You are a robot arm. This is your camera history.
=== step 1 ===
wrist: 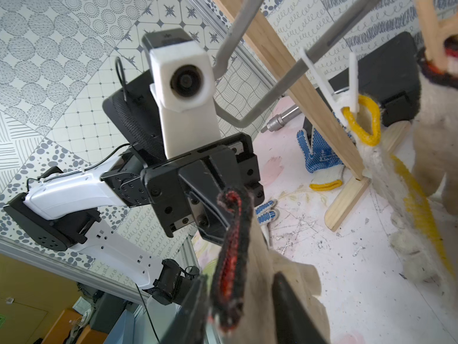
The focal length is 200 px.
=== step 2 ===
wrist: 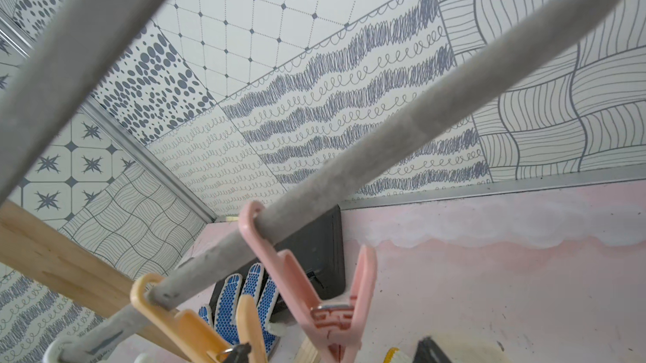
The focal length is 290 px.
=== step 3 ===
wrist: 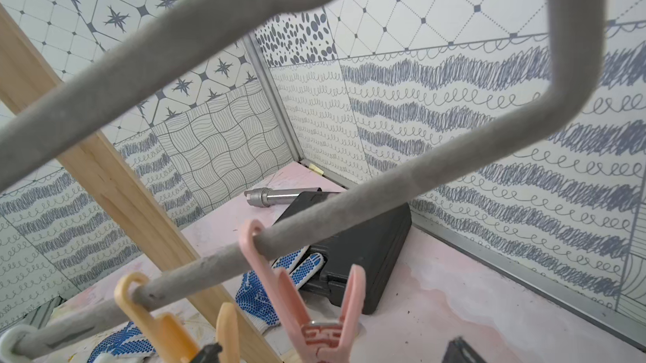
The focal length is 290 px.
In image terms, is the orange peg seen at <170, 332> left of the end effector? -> Yep.
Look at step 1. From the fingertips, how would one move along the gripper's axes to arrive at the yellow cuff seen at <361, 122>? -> Right: 107 mm, up: 47 mm and forward: 111 mm.
